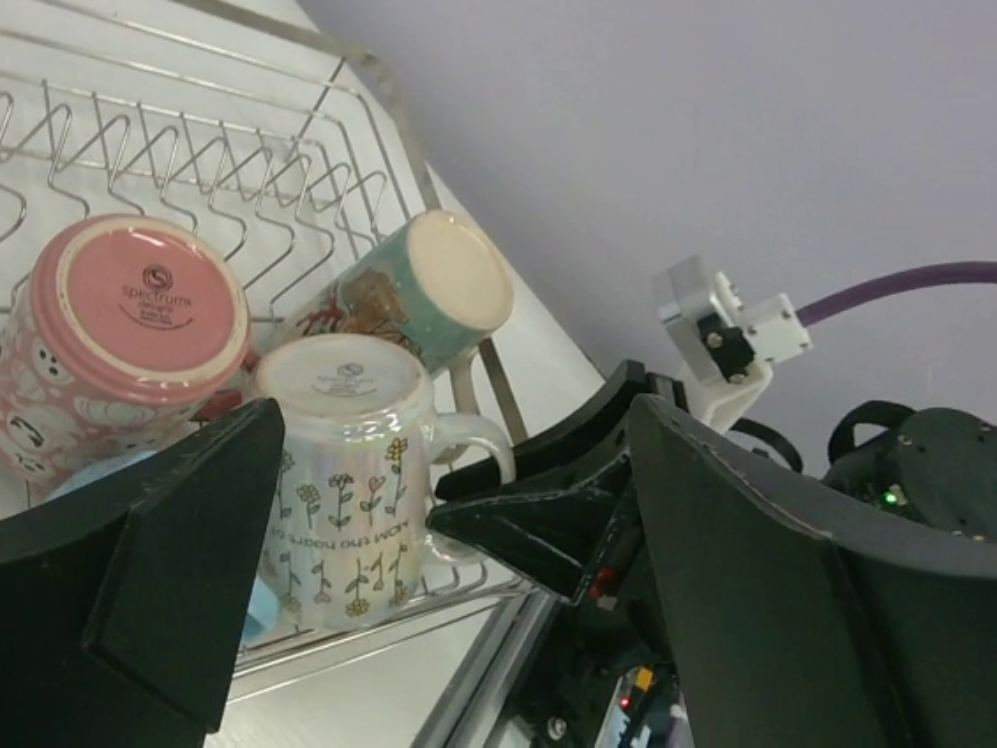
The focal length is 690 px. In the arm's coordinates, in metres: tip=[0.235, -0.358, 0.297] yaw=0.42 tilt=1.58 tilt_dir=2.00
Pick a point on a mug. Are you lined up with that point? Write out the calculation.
Mug: at (346, 546)
Going straight down, the gripper lands at: (104, 677)
Error right in the picture ≈ 0.059 m
Error up in the picture ≈ 0.041 m
Picture right, in the arm's axes = (cos(yaw), sin(yaw)) = (cos(0.42), sin(0.42)) = (0.913, 0.408)
Picture up, in the arm's axes = (-sin(yaw), cos(yaw)) = (-0.408, 0.913)
Move = error right × picture right + error up × picture up = 0.059 × (0.913, 0.408) + 0.041 × (-0.408, 0.913) = (0.037, 0.062) m
New position = tip + move = (0.235, -0.358) + (0.037, 0.062) = (0.272, -0.296) m
Length of the move = √(0.037² + 0.062²) = 0.072 m
Lined up (within 0.02 m)? 0.072 ≥ 0.02, so no
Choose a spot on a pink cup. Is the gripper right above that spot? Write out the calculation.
Pink cup: at (127, 329)
Going straight down, the gripper lands at: (104, 677)
Error right in the picture ≈ -0.058 m (as if seen from straight overhead; perspective puts the point's pixel right of the landing spot)
Error up in the picture ≈ 0.085 m
Picture right, in the arm's axes = (cos(yaw), sin(yaw)) = (cos(0.42), sin(0.42)) = (0.913, 0.408)
Picture up, in the arm's axes = (-sin(yaw), cos(yaw)) = (-0.408, 0.913)
Move = error right × picture right + error up × picture up = -0.058 × (0.913, 0.408) + 0.085 × (-0.408, 0.913) = (-0.088, 0.054) m
New position = tip + move = (0.235, -0.358) + (-0.088, 0.054) = (0.147, -0.304) m
Length of the move = √((-0.088)² + 0.054²) = 0.103 m
Lined up (within 0.02 m)? 0.103 ≥ 0.02, so no
